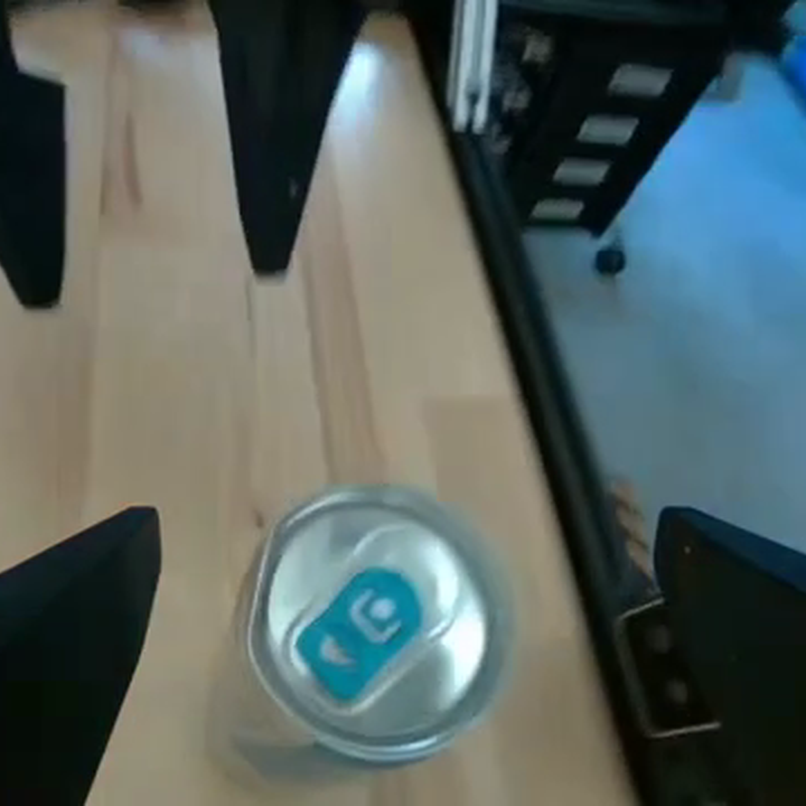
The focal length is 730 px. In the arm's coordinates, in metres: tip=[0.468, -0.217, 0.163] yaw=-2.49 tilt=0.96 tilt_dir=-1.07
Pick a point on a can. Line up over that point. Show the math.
Can: pixel (370, 634)
Going straight down, the gripper lands at: (359, 598)
Offset right in the image ≈ 0.002 m
Offset up in the image ≈ -0.006 m
Image right, in the arm's axes = (cos(yaw), sin(yaw)) = (cos(-2.49), sin(-2.49)) = (-0.795, -0.606)
Image up, in the arm's axes = (-sin(yaw), cos(yaw)) = (0.606, -0.795)
Move = offset right * image right + offset up * image up = 0.002 * (-0.795, -0.606) + (-0.006) * (0.606, -0.795) = (-0.005, 0.004) m
Target = tip + move = (0.468, -0.217) + (-0.005, 0.004) = (0.463, -0.213) m
Distance to move = sqrt((-0.005)^2 + 0.004^2) = 0.006 m
Lined up already (within 0.02 m)? 0.006 < 0.02, so yes
